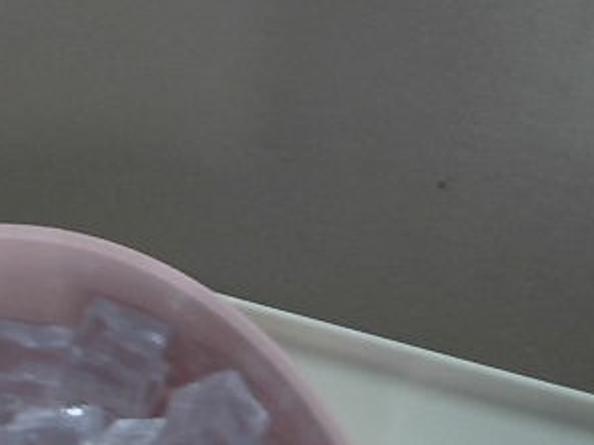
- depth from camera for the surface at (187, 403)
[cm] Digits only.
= 25.4
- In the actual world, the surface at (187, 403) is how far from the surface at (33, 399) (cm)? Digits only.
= 4.5
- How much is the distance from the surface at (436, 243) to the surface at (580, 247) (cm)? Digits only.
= 4.7
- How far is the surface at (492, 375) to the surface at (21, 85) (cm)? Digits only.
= 19.8
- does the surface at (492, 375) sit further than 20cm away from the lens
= Yes.
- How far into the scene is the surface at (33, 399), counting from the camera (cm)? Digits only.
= 26.0
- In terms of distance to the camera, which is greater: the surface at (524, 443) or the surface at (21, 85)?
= surface at (21, 85)
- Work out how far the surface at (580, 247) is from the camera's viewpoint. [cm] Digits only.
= 31.0
